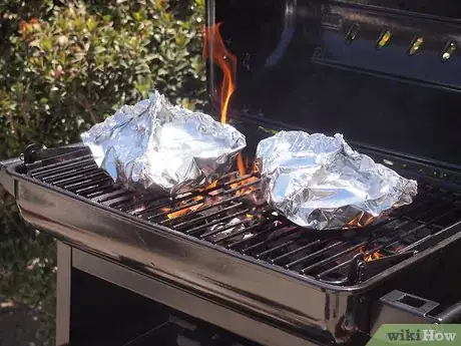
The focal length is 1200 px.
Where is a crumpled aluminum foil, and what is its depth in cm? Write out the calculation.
Location: (163, 147)
Edges: (83, 141), (240, 149)
Apparent span = sqrt((240 - 83)**2 + (149 - 141)**2) = 157 px
Real span ~ 23.2 cm
Depth = focal length * real span / apparent span = 1200 * 23.2 / 157 = 177.3 cm
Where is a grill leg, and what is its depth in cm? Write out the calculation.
Location: (63, 294)
Edges: (62, 345), (63, 243)
Apparent span = sqrt((63 - 62)**2 + (345 - 243)**2) = 102 px
Real span ~ 15.8 cm
Depth = focal length * real span / apparent span = 1200 * 15.8 / 102 = 185.9 cm
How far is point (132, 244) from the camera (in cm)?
163.6
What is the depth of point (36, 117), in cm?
234.7
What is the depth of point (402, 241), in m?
1.621
